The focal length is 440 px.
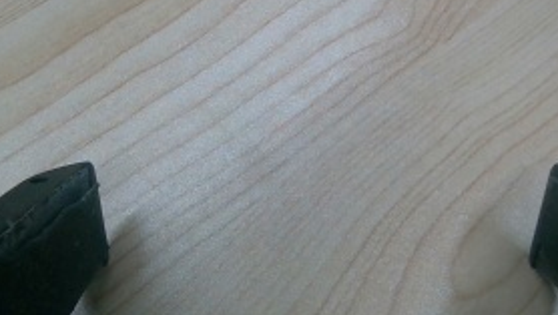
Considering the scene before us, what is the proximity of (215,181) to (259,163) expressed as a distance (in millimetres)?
11

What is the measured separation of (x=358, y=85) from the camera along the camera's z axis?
11.5cm

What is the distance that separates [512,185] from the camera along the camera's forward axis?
0.334ft

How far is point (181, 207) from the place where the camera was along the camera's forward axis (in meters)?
0.100

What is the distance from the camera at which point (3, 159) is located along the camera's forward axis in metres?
0.107

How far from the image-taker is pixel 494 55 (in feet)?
0.389

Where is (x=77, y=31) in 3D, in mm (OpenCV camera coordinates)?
(-55, -35, 123)

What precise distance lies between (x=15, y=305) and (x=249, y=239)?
0.157ft

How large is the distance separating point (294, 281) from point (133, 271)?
3.5 centimetres

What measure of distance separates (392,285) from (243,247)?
33mm

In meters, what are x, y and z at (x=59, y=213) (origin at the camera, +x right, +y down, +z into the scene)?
(-0.036, 0.009, 0.072)

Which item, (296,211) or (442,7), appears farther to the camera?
(442,7)

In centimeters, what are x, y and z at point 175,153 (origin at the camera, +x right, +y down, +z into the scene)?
(-2.5, -0.1, 10.7)

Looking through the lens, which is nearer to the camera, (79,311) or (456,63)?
(79,311)

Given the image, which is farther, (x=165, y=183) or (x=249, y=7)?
(x=249, y=7)

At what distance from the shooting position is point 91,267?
0.083 metres

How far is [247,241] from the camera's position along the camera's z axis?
97 millimetres

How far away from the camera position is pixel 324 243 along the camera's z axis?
0.315ft

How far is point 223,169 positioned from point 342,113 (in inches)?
1.30

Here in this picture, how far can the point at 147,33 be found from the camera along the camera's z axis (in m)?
0.123

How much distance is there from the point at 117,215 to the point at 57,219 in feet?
0.096
